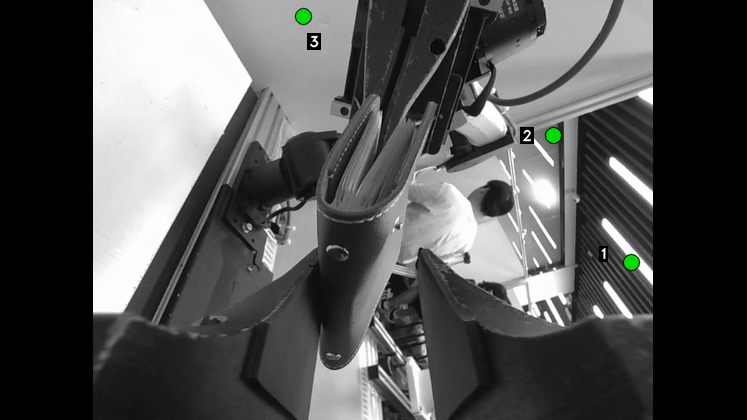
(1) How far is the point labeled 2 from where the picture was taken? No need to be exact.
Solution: Close to 4393 millimetres.
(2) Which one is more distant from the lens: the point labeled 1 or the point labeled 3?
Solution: The point labeled 1 is more distant.
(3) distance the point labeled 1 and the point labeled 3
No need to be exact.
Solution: My estimate is 4672 millimetres.
